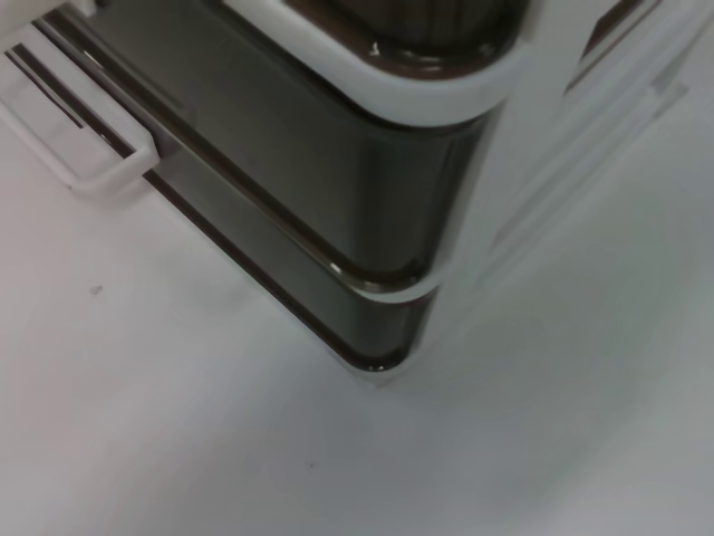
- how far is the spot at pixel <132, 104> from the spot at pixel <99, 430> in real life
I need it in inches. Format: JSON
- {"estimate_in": 5.7}
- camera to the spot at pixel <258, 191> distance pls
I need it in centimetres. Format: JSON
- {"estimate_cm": 21.9}
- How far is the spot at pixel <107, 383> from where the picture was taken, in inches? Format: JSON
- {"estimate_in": 12.0}
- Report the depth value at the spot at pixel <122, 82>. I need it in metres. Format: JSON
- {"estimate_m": 0.232}
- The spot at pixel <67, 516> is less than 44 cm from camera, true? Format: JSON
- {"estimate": true}
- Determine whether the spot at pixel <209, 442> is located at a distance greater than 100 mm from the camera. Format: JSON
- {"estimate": true}
